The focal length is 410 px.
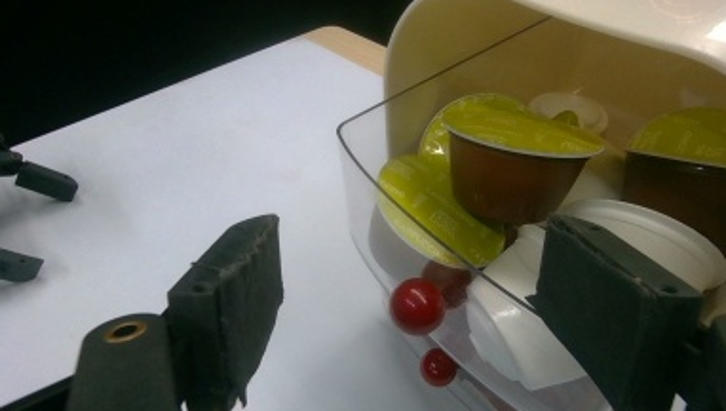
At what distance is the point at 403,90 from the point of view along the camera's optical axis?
0.164m

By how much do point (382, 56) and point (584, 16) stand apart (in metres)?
0.478

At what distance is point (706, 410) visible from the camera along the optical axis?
61 millimetres

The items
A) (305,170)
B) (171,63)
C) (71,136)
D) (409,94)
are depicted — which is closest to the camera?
(409,94)

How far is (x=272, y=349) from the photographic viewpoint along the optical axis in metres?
0.262

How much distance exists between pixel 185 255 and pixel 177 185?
0.084 metres

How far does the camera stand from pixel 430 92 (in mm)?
174

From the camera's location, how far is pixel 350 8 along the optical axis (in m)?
0.742

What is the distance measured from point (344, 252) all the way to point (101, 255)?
0.614 ft

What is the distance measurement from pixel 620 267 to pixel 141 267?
320 millimetres

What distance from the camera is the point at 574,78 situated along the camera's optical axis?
0.247 meters

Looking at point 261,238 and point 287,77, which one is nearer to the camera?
point 261,238

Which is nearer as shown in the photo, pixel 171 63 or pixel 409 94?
pixel 409 94

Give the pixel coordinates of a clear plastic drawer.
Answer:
(373, 176)

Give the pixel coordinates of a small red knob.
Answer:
(419,305)

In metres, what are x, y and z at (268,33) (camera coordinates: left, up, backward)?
(0.148, 0.271, -0.657)

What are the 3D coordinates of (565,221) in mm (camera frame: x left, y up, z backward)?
(-45, -4, -91)

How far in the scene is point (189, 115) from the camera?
1.471ft

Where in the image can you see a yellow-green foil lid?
(523, 130)

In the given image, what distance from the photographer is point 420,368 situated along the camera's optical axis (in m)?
0.194
